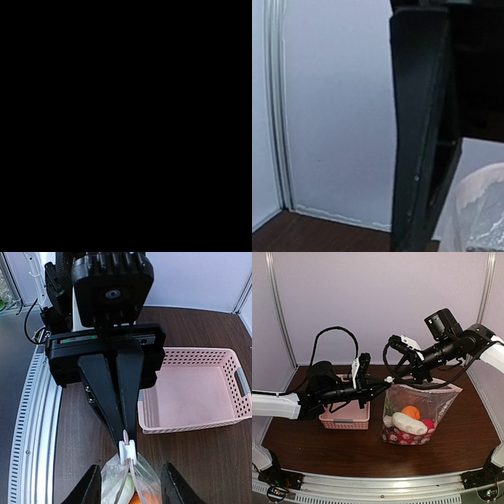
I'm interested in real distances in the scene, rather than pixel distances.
Question: What's the spatial distance between point (460,102) and point (297,164)? Tell me briefly.
Answer: I get 763 millimetres.

Question: Taking point (460,102) as the closer one, how much farther is point (289,176)? Tell me briefly.
Answer: By about 732 millimetres.

Question: Find the distance between point (379,69) and the camera. Tell me briefly.
Answer: I'd say 722 millimetres.

Question: Of the two, point (309,133) and point (426,209), which one is farther back? Tell me briefly.
Answer: The more distant is point (309,133).

Question: depth of point (471,76)
Tell me briefly.
Answer: Approximately 127 millimetres.

Question: How far do you reckon point (289,176) is from point (471,76)? Tell me briefly.
Answer: They're about 798 millimetres apart.

Question: What's the camera depth reading for point (297,164)? Tell me briefly.
Answer: Maybe 858 millimetres.

